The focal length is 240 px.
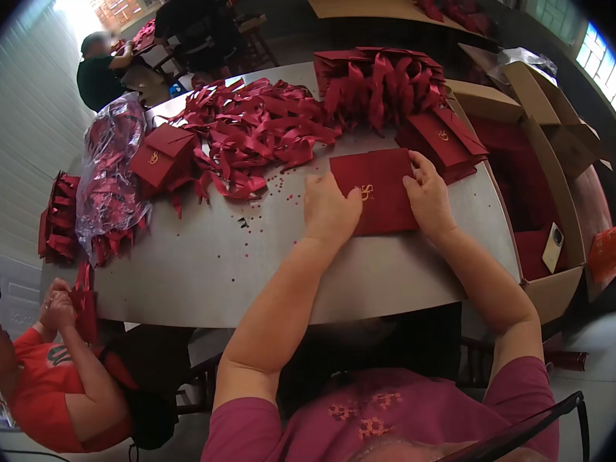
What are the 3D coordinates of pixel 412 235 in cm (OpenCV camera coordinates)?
(18.7, 0.6, 39.6)

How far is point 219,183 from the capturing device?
0.43 meters

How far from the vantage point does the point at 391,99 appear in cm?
41.0

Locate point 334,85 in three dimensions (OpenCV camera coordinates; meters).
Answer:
(0.051, -0.276, 0.384)

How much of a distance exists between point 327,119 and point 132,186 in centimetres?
46.3

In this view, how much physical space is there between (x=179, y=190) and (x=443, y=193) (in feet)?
1.66

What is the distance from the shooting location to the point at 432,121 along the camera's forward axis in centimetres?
40.3

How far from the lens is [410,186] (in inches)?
13.42

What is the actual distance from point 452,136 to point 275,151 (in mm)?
358

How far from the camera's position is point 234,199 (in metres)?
0.43

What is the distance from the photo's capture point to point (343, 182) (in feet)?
1.29

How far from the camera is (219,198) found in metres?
0.44

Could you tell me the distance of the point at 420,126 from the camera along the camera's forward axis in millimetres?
397

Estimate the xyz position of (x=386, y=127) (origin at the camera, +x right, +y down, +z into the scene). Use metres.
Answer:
(0.171, -0.225, 0.458)

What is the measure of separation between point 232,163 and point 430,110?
43.1cm

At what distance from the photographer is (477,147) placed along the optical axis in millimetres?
357

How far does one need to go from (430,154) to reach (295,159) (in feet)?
0.85

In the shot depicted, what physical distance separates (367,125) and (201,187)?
36.6 cm
